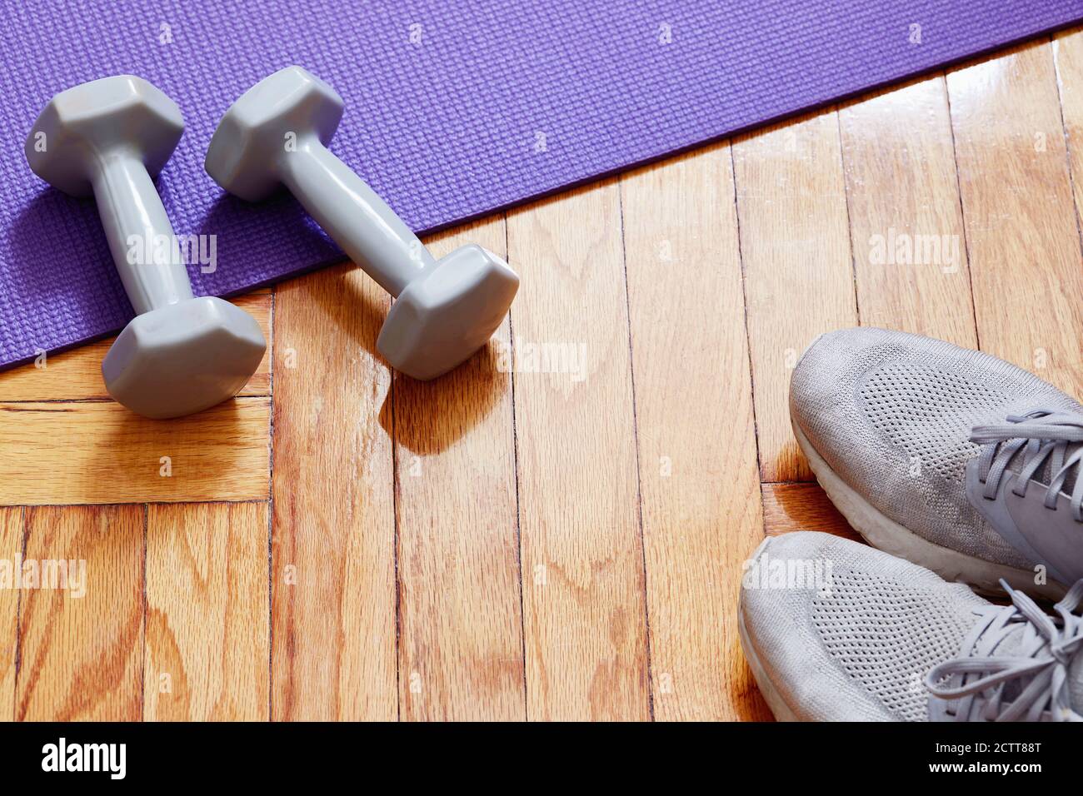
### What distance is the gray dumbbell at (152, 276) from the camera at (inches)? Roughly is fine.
29 in.

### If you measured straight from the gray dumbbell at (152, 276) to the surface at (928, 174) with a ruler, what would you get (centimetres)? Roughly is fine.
41 cm.

